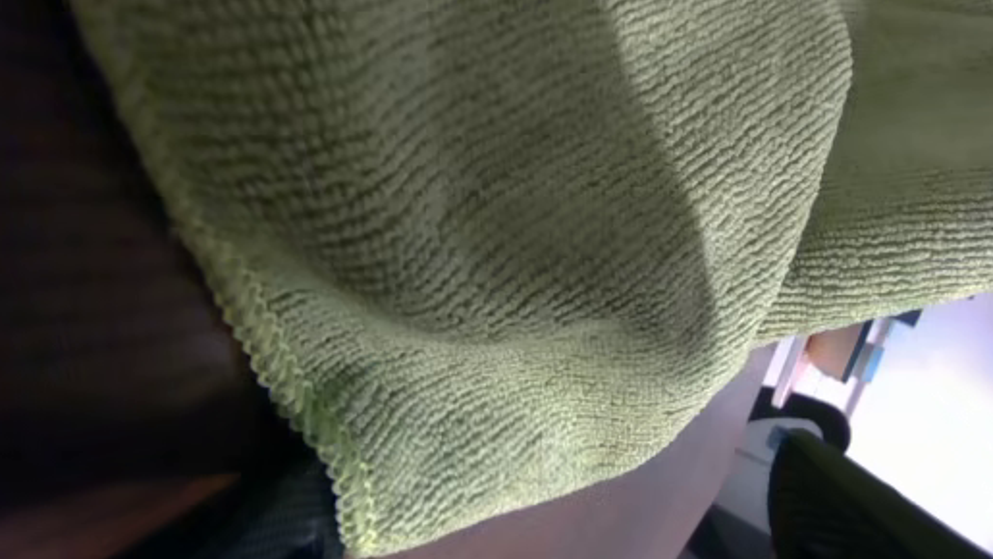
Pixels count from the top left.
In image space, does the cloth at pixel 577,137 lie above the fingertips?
yes
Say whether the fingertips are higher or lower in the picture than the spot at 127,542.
higher
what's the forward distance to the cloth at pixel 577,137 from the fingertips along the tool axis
2.2 cm
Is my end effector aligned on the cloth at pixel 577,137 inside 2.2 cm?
no
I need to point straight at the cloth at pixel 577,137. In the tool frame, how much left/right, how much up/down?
right: 0.4 cm, then up: 4.3 cm
